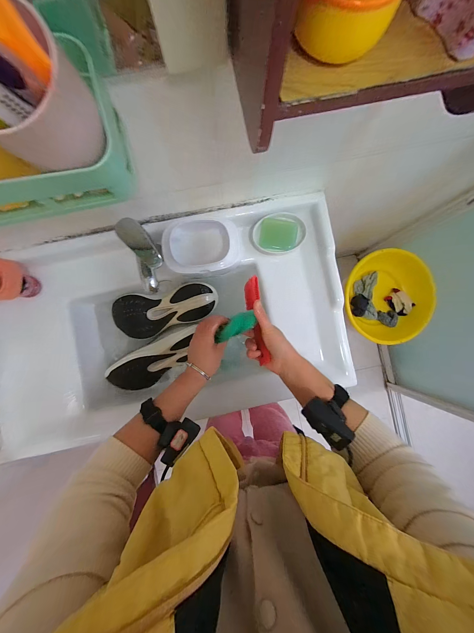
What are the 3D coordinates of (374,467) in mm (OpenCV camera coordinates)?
(185, 203, 301)

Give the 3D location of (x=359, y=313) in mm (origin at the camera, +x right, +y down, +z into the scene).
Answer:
(501, -11, 915)

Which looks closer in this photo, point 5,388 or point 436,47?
point 436,47

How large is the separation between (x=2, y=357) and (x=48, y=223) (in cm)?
33.0

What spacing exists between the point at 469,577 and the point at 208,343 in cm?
37.0

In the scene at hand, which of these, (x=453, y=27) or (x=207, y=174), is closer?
(x=453, y=27)

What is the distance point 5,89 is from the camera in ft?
0.466

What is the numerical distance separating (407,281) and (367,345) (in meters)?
0.503

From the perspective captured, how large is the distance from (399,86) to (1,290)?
712 mm

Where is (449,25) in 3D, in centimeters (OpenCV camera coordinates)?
(15.1, -20.6, 15.9)

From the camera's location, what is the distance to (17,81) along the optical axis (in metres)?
0.141

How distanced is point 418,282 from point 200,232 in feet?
2.844

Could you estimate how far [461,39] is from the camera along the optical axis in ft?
0.512

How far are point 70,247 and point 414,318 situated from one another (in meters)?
1.167

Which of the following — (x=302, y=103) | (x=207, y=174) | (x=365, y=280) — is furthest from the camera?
(x=365, y=280)

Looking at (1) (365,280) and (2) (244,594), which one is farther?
(1) (365,280)

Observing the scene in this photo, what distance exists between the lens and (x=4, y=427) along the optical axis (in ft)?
1.670

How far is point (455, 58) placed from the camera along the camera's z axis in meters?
0.164

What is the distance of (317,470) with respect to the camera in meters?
0.233

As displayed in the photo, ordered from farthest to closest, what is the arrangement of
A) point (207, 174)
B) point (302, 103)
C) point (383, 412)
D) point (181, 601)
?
point (383, 412) > point (207, 174) > point (302, 103) > point (181, 601)

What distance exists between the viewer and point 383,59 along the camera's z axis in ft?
0.533

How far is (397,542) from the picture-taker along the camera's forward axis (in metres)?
0.151

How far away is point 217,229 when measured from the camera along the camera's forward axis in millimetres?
530
